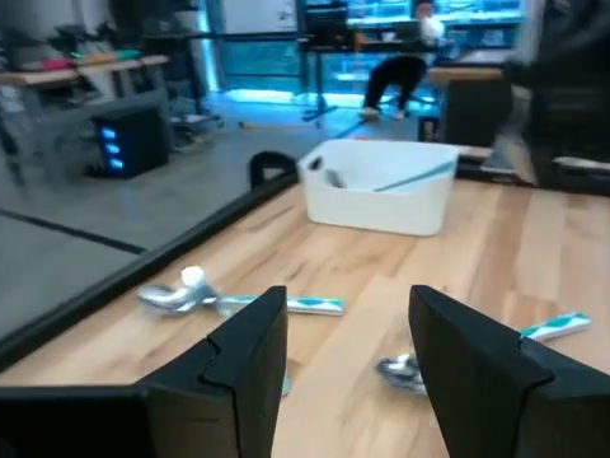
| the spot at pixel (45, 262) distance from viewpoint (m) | 2.1 |
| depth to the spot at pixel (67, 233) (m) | 2.4 |
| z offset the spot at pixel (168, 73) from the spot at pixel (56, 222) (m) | 1.3 |
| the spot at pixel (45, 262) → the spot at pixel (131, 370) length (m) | 2.2 |
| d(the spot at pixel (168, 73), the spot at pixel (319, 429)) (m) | 4.2 |
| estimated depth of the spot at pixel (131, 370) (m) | 0.3 |
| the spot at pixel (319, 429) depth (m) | 0.3 |
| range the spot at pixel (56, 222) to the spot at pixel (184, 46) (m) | 2.2 |
